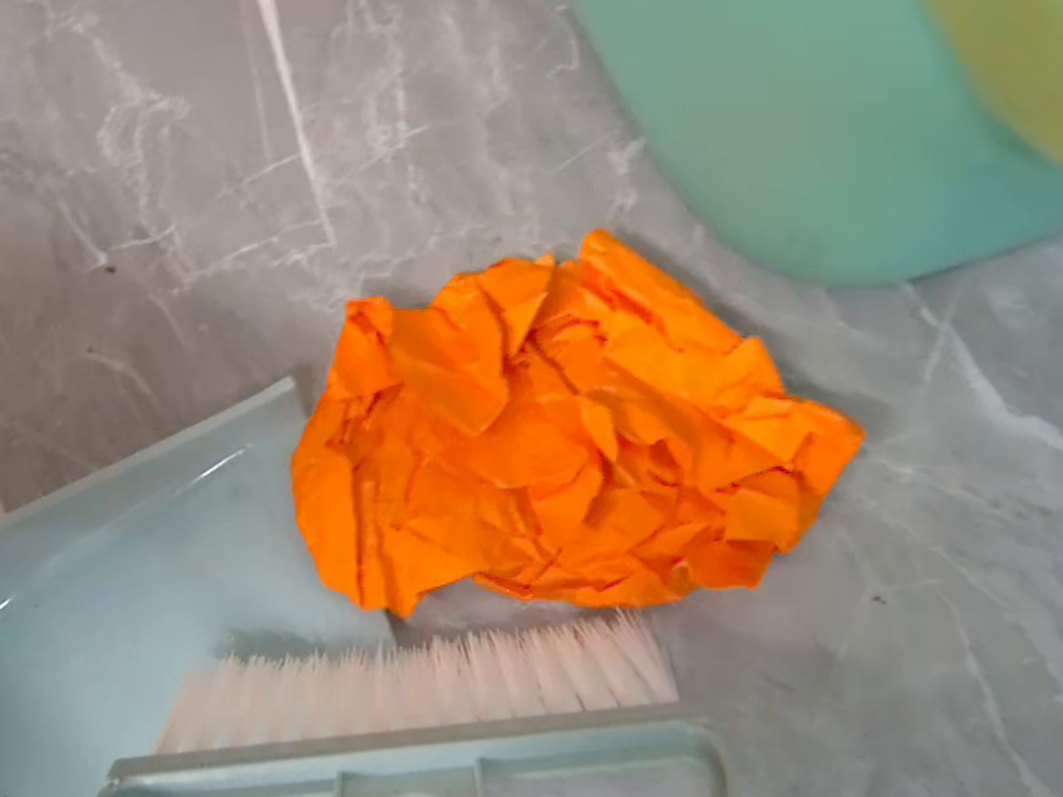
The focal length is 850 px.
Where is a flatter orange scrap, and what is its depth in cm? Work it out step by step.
Position in the image: (559, 438)
Endpoints: (306, 430), (834, 410)
Size in pixels = √((834 − 306)² + (430 − 410)²) = 528 px
Actual size ≈ 12.4 cm
Depth = focal length × actual size ÷ size in pixels = 850 × 12.4 ÷ 528 = 20.0 cm
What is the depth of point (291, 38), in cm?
26.5
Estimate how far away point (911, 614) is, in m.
0.191
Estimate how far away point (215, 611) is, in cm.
21.3
